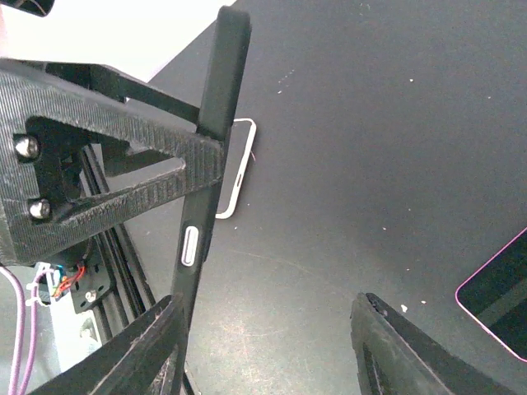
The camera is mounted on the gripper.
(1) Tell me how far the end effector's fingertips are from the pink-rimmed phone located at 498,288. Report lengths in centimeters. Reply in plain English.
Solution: Straight-line range from the fingertips to the pink-rimmed phone located at 498,288: 26.7 centimeters.
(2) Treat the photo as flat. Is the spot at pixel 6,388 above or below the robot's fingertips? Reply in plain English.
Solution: In the photo, the spot at pixel 6,388 is below the robot's fingertips.
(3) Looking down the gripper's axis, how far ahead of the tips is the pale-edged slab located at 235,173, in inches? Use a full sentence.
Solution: The forward offset of the pale-edged slab located at 235,173 from the gripper's fingertips along the gripper's axis is 13.2 inches.
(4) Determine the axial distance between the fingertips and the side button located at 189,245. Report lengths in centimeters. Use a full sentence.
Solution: The remaining forward travel before the fingers are even with the side button located at 189,245 is 3.5 centimeters.
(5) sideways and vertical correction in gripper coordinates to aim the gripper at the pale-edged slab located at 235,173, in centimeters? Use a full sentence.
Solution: The gripper should go 4.3 centimeters to the left and 8.8 centimeters down.
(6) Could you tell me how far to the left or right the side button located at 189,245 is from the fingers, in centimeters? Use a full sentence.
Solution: The off-center distance of the side button located at 189,245 from the gripper centerline is 3.1 centimeters to the left.
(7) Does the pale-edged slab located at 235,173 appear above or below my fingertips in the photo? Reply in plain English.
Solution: The pale-edged slab located at 235,173 appears above the fingertips in the photo.
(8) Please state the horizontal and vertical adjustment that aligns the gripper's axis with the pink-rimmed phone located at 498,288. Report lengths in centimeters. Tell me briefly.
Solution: You'd move 19.6 centimeters to the right and 11.4 centimeters down.
